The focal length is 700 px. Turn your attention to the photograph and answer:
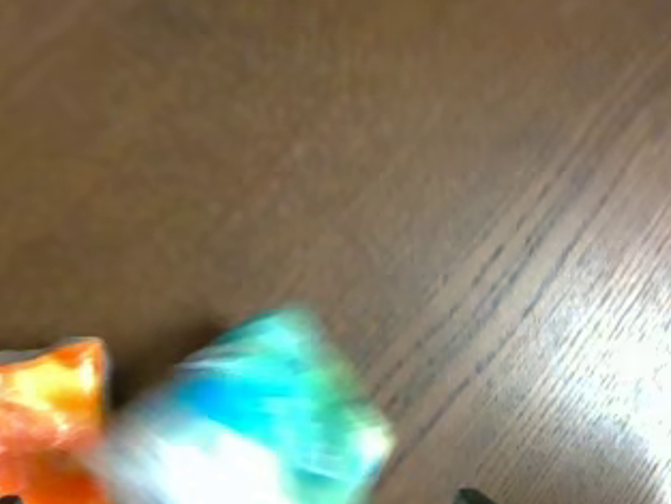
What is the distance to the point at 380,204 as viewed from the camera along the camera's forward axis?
238 millimetres

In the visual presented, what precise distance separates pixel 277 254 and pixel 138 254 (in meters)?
0.044

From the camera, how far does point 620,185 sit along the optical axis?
0.267 meters

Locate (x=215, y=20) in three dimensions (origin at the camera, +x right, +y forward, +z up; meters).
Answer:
(-0.041, 0.235, 0.078)

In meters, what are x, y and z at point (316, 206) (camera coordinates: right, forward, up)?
(-0.007, 0.231, 0.015)

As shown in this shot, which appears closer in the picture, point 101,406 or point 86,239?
point 101,406

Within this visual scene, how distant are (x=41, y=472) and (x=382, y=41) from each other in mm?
179

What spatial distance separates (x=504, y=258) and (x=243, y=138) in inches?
3.85

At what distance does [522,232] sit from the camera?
251 millimetres

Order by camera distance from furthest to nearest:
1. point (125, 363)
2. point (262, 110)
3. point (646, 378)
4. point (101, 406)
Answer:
point (646, 378) → point (262, 110) → point (125, 363) → point (101, 406)

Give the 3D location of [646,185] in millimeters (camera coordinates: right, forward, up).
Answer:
(112, 271, 24)

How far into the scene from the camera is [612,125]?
272 millimetres

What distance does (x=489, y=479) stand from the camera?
0.749ft

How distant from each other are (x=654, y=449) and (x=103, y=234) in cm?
19.8

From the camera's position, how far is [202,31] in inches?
9.16

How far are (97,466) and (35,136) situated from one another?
0.106 meters

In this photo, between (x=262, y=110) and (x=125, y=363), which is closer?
(x=125, y=363)

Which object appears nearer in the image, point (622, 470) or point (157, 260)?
point (157, 260)

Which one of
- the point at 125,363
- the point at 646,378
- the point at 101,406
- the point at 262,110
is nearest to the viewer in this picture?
the point at 101,406

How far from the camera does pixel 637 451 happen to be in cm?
24.6

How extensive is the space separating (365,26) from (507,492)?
16.4 cm

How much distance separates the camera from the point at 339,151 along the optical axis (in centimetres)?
23.8

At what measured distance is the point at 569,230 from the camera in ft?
0.843
